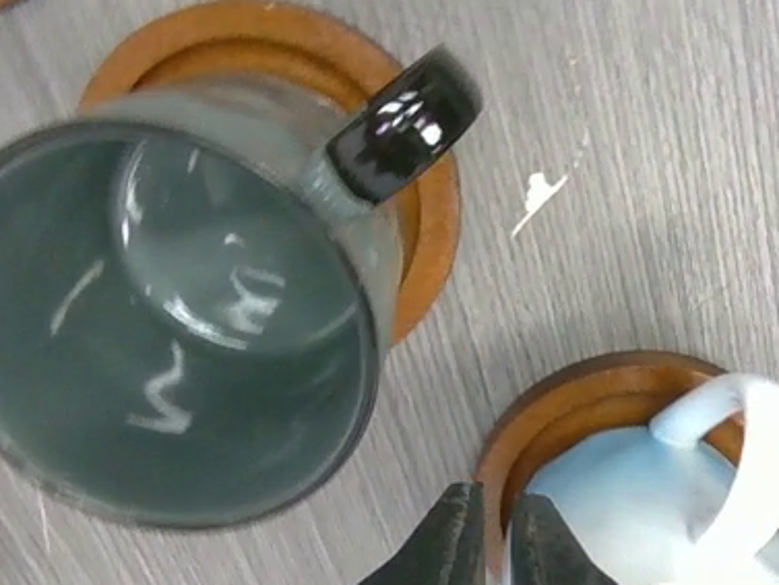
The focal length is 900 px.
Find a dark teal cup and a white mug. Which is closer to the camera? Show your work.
Dark teal cup: at (166, 253), depth ≈ 26.3 cm
White mug: at (672, 515), depth ≈ 23.1 cm
Compare the depths: 23.1 < 26.3
Closer: white mug
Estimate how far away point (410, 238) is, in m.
0.256
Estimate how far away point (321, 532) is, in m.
0.318
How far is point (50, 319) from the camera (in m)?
0.204
